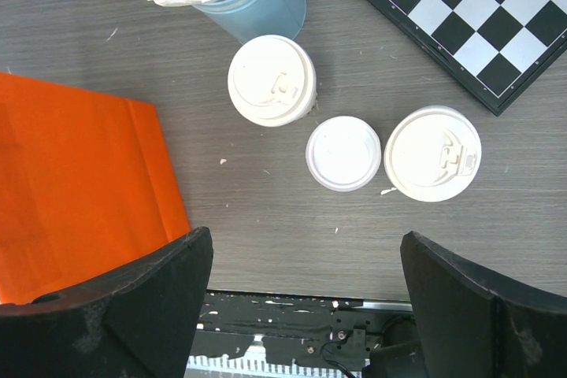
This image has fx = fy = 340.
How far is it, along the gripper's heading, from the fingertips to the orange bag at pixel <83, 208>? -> 11.9 centimeters.
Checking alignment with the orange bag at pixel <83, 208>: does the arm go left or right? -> Easy: left.
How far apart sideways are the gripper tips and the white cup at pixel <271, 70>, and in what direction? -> Estimate: 3.6 centimeters left.
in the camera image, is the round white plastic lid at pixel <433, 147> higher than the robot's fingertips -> Yes.
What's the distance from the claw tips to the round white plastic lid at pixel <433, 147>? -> The round white plastic lid at pixel <433, 147> is 21.2 centimeters away.
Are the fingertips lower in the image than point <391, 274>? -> No.
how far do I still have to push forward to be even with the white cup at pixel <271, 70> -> 22.3 centimeters.
